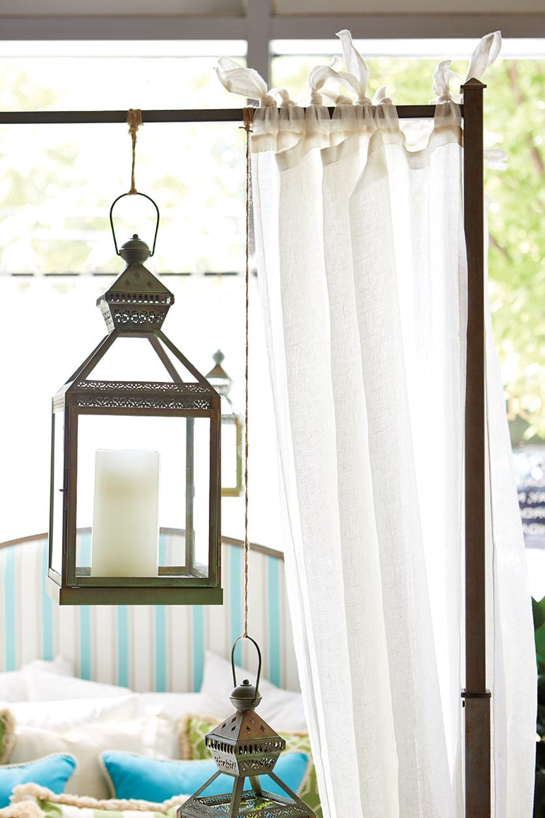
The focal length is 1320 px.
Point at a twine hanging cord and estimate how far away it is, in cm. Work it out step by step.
Position in the image: (245, 448)
Edges: (245, 108), (245, 636)
Size in the image = 636 - 108 = 528 px
Real size ≈ 92.5 cm
Depth = focal length · real size / size in the image = 1320 · 92.5 / 528 = 231.2 cm
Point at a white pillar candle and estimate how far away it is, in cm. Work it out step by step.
Position in the image: (125, 513)
Edges: (123, 575), (126, 449)
Size in the image = √((126 - 123)² + (575 - 449)²) = 126 px
Real size ≈ 20.0 cm
Depth = focal length · real size / size in the image = 1320 · 20.0 / 126 = 209.5 cm
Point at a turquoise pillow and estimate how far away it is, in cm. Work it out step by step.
Position in the image: (188, 776)
Edges: (109, 776), (305, 773)
Size in the image = √((305 - 109)² + (776 - 773)²) = 196 px
Real size ≈ 42.0 cm
Depth = focal length · real size / size in the image = 1320 · 42.0 / 196 = 282.9 cm
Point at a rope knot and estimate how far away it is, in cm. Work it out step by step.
Position in the image: (132, 132)
Edges: (132, 192), (134, 108)
Size in the image = √((134 - 132)² + (192 - 108)²) = 84 px
Real size ≈ 14.9 cm
Depth = focal length · real size / size in the image = 1320 · 14.9 / 84 = 234.1 cm
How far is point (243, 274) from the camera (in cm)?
353.0
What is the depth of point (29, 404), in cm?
350.1
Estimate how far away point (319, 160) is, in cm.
234.5
